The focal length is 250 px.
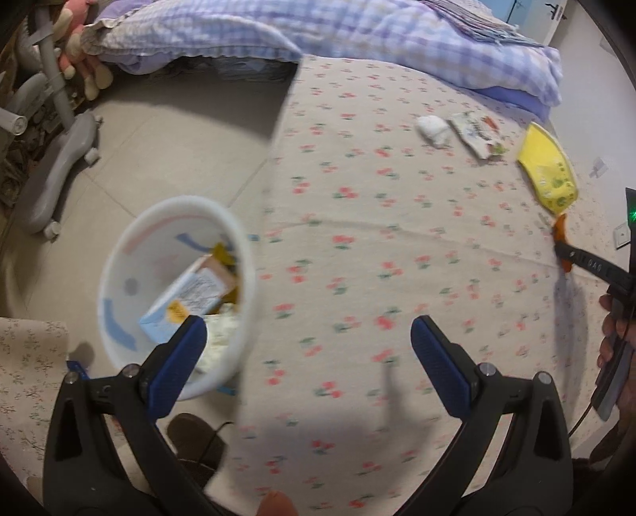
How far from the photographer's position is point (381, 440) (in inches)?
5.16

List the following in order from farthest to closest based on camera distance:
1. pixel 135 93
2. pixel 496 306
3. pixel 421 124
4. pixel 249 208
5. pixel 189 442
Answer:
pixel 135 93 > pixel 249 208 > pixel 189 442 > pixel 421 124 > pixel 496 306

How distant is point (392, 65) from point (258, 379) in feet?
1.465

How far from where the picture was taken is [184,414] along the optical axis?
37.1 cm

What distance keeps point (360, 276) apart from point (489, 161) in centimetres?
23.2

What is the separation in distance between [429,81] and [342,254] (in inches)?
12.85

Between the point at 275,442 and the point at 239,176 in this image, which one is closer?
the point at 275,442

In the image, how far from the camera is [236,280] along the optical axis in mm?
262

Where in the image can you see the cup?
(546,170)

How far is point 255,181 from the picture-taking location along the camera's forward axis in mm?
585

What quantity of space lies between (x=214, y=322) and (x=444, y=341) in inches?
8.17

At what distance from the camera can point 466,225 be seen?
0.636ft

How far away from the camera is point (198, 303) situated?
23.9 centimetres

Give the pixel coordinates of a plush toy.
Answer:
[75,45]

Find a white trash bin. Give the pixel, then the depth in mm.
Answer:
(119, 254), 205 mm

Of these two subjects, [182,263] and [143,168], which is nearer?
[182,263]

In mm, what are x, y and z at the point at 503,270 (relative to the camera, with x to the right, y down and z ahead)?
(185, 20, 179)

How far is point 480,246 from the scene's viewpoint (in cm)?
18.7

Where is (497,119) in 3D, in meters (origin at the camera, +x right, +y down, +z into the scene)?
(0.308, -0.212, 0.265)

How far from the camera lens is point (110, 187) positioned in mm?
580
